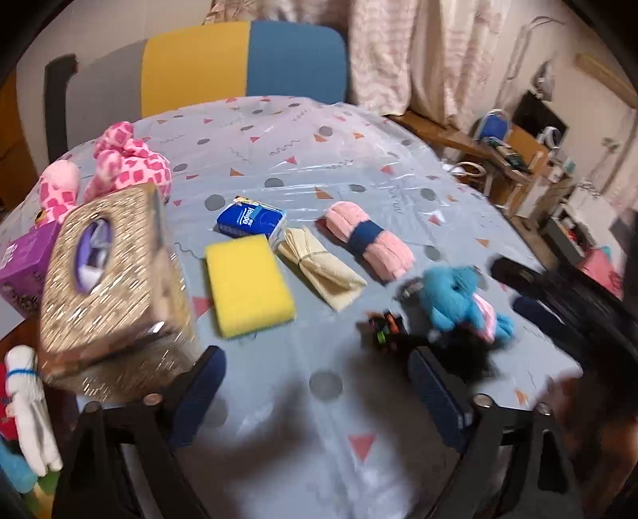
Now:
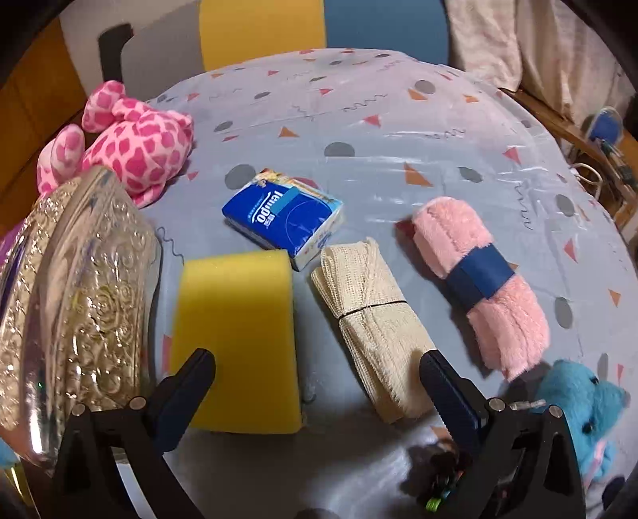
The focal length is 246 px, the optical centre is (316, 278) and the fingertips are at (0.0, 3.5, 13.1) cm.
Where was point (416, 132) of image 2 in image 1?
[320, 166]
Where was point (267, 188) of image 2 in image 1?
[243, 206]
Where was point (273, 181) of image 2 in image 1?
[245, 202]
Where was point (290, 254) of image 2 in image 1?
[266, 236]
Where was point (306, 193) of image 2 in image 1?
[266, 207]
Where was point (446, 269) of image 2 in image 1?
[347, 236]
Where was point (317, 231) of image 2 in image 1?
[277, 226]
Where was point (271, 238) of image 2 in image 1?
[253, 231]
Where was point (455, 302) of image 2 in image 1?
[355, 253]
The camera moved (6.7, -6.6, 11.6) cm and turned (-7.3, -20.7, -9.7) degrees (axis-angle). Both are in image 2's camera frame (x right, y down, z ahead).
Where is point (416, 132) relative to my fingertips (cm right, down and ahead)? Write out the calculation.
Match in image 1: (320, 166)
Lens distortion: too large to triangulate
Depth by eye ≈ 22.8 cm
Right of the camera ≈ 11.3 cm
Down from the camera ≈ -16.7 cm
From the fingertips = (right, down, depth) - fingertips = (11.3, -16.7, 22.8) - (0.0, 3.5, 13.1) = (11.3, -20.2, 9.7) cm
Is that point where the fingertips would close? no
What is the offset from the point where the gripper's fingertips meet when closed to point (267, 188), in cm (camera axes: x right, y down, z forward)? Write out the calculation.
Match in image 1: (243, 206)
Lens distortion: small
Without the rotation = (243, 206) rotated by (7.3, 20.7, 9.7) degrees = (348, 169)
Shift in x = 348 - 267 = 81 px
Pixels from centre = 348 - 316 = 32 px
Depth = (focal length * move right - pixels from centre * move ahead) / shift = (246 * 6.7 - 32 * 11.6) / 81 = (1648.2 - 371.2) / 81 = 1277 / 81 = 15.8 cm
Right of the camera ≈ -3.4 cm
Down from the camera ≈ -6.2 cm
From the fingertips = (right, down, depth) - fingertips = (-3.4, -6.2, 15.8) - (0.0, 3.5, 13.1) = (-3.4, -9.7, 2.7) cm
Is that point where the fingertips would close? no
